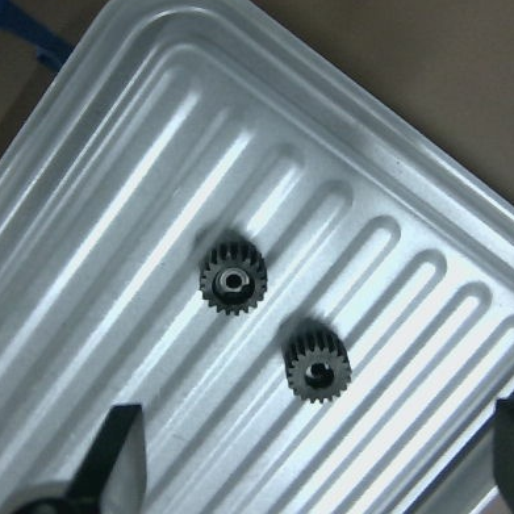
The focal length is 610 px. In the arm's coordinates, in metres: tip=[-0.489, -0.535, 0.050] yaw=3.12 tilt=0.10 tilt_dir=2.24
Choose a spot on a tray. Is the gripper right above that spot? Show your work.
Tray: pixel (281, 92)
Going straight down, the gripper lands at: (300, 355)
Error right in the picture ≈ -0.005 m
Error up in the picture ≈ 0.084 m
Picture right, in the arm's axes = (cos(yaw), sin(yaw)) = (cos(3.12), sin(3.12)) = (-1.000, 0.022)
Picture up, in the arm's axes = (-sin(yaw), cos(yaw)) = (-0.022, -1.000)
Move = error right × picture right + error up × picture up = -0.005 × (-1.000, 0.022) + 0.084 × (-0.022, -1.000) = (0.003, -0.084) m
Goal = tip + move = (-0.489, -0.535) + (0.003, -0.084) = (-0.486, -0.619) m
Distance to move = √(0.003² + (-0.084)²) = 0.084 m
Lined up (within 0.02 m)? 0.084 ≥ 0.02, so no
